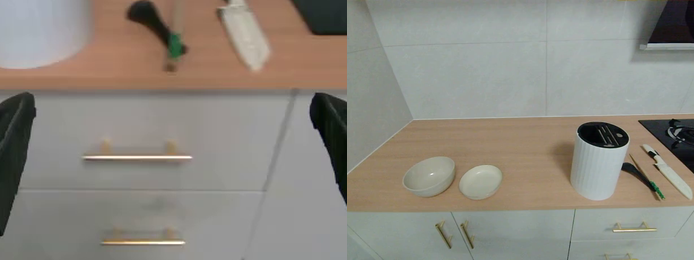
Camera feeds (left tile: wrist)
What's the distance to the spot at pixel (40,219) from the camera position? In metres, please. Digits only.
0.659
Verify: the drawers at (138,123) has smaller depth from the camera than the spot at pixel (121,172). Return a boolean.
true
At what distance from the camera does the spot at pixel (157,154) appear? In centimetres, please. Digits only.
52.8
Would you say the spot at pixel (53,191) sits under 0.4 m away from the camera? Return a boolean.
false
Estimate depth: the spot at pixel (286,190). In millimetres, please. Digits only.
599
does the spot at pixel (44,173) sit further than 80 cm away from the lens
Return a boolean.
false
